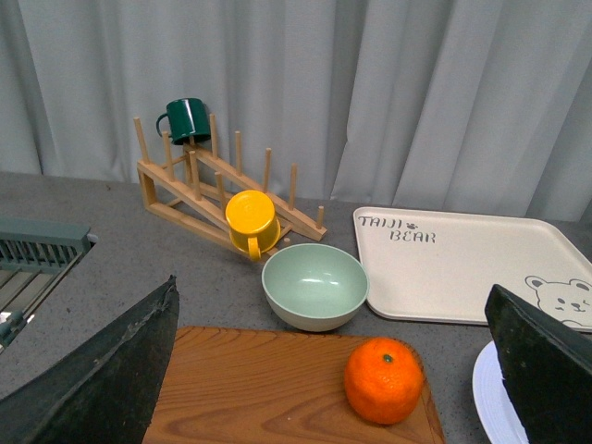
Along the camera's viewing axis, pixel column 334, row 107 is 66.7 cm out.
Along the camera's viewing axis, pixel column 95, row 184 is 77.0 cm out.
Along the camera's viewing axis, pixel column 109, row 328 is 7.7 cm out.
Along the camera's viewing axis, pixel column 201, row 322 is 47.2 cm out.
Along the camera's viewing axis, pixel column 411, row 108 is 66.1 cm out.
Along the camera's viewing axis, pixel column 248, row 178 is 68.3 cm out.
